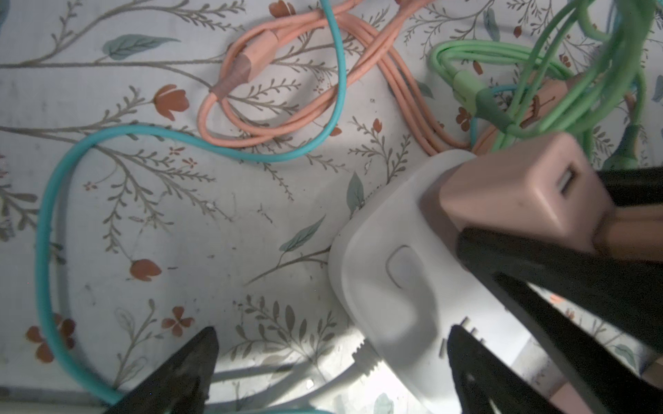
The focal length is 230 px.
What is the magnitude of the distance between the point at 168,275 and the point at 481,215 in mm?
131

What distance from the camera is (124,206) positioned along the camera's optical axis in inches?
4.12

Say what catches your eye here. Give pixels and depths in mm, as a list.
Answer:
- white socket (391,286): 100 mm

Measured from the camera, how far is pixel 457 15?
16.0 centimetres

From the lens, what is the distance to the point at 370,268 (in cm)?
9.9

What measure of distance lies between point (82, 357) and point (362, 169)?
0.150 m

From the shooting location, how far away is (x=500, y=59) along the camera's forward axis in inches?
6.43

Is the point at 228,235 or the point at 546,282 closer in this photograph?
the point at 546,282

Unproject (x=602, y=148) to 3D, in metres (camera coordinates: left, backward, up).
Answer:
(-0.214, -0.184, 0.043)

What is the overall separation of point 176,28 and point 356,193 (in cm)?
12.0

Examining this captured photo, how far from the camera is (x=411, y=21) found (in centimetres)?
15.0

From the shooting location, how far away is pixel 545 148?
66 millimetres

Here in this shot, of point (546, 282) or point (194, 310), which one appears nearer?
point (546, 282)

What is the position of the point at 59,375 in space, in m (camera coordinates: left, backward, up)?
(0.111, -0.095, -0.064)

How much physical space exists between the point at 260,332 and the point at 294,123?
0.099 metres

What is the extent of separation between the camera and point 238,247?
115 millimetres

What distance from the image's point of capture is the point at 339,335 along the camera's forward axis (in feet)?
0.404

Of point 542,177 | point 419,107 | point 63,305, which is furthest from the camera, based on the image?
point 419,107
